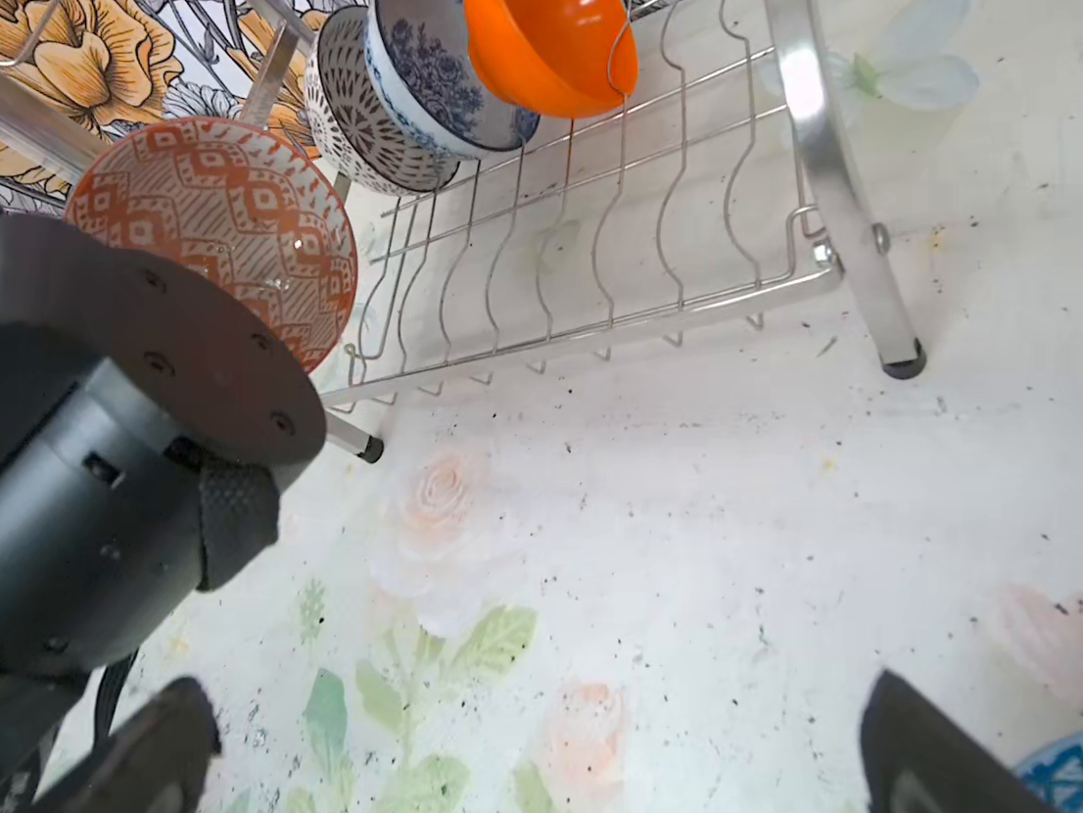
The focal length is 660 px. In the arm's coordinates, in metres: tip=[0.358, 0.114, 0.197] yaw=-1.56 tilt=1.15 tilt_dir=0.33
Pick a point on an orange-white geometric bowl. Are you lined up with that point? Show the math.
Orange-white geometric bowl: pixel (209, 194)
Spot straight below the gripper: (837, 759)
Offset right in the picture ≈ -0.188 m
Offset up in the picture ≈ 0.213 m
Picture right, in the arm's axes = (cos(yaw), sin(yaw)) = (cos(-1.56), sin(-1.56)) = (0.011, -1.000)
Picture up, in the arm's axes = (-sin(yaw), cos(yaw)) = (1.000, 0.011)
Move = offset right · picture right + offset up · picture up = -0.188 · (0.011, -1.000) + 0.213 · (1.000, 0.011) = (0.211, 0.190) m
New position = tip + move = (0.358, 0.114) + (0.211, 0.190) = (0.569, 0.304) m
Distance to move = √(0.211² + 0.190²) = 0.284 m
Lined up (within 0.02 m)? 0.284 ≥ 0.02, so no
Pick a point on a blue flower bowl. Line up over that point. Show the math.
Blue flower bowl: pixel (424, 109)
Spot straight below the gripper: (837, 759)
Offset right in the picture ≈ -0.119 m
Offset up in the picture ≈ 0.285 m
Picture right, in the arm's axes = (cos(yaw), sin(yaw)) = (cos(-1.56), sin(-1.56)) = (0.011, -1.000)
Picture up, in the arm's axes = (-sin(yaw), cos(yaw)) = (1.000, 0.011)
Move = offset right · picture right + offset up · picture up = -0.119 · (0.011, -1.000) + 0.285 · (1.000, 0.011) = (0.284, 0.122) m
New position = tip + move = (0.358, 0.114) + (0.284, 0.122) = (0.642, 0.236) m
Distance to move = √(0.284² + 0.122²) = 0.309 m
Lined up before moving (within 0.02 m)? 0.309 ≥ 0.02, so no
